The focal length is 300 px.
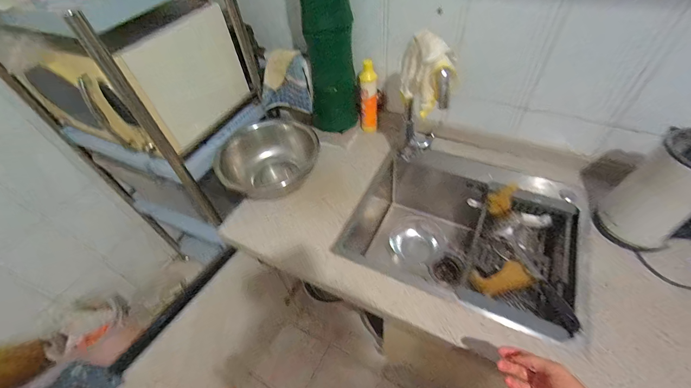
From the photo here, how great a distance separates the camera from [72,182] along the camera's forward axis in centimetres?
127.6

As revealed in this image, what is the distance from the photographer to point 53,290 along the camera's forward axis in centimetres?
124.9

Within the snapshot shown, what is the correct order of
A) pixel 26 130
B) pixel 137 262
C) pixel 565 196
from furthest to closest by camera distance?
pixel 137 262 > pixel 26 130 > pixel 565 196

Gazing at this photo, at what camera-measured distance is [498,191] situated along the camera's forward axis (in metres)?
0.842

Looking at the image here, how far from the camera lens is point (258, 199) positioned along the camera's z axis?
34.79 inches

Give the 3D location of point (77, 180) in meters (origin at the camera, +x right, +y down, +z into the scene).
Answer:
(-1.137, -0.056, 1.291)

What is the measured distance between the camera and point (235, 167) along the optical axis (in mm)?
876

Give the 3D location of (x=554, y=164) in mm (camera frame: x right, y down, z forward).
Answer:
(638, -90, 928)

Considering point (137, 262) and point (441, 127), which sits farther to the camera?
point (137, 262)

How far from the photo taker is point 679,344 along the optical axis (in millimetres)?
573

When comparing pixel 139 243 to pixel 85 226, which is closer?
pixel 85 226

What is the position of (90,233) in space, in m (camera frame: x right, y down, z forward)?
(-1.138, 0.178, 1.356)

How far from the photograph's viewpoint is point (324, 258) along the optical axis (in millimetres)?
740

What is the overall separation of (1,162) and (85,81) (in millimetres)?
762

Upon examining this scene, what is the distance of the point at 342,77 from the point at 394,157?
0.295 meters

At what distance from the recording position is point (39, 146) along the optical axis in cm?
116.8

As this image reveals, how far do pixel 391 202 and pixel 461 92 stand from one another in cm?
42.1

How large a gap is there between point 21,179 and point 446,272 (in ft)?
5.228

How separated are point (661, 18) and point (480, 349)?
0.789 meters

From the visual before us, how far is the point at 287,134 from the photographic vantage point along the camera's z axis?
911 millimetres

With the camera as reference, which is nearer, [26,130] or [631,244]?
[631,244]

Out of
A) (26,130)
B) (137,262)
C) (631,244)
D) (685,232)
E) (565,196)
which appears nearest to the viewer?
(685,232)

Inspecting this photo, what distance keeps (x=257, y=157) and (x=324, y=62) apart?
0.337 meters
